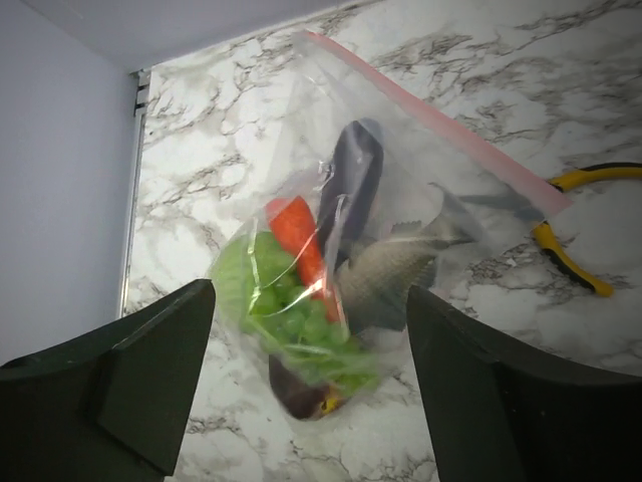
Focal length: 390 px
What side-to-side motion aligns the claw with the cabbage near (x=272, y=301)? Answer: Left by 33 millimeters
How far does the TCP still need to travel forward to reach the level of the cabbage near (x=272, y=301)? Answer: About 78 millimeters
